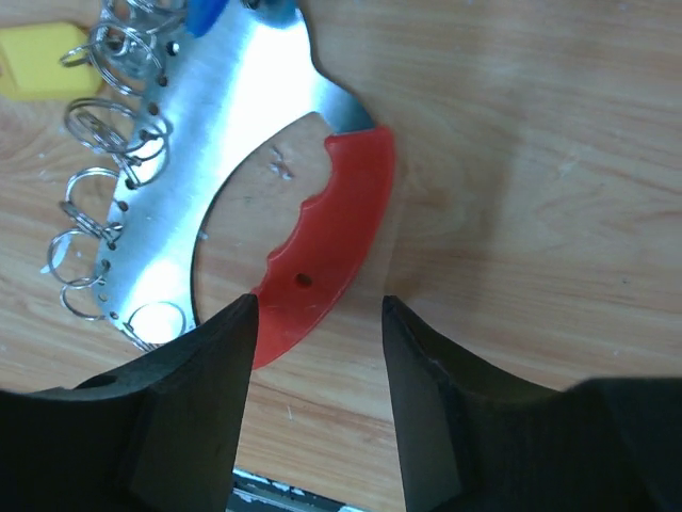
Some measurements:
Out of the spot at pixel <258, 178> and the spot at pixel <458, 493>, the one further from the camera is the spot at pixel <258, 178>.
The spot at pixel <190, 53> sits 12.4cm from the camera.
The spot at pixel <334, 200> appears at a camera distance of 13.5cm.
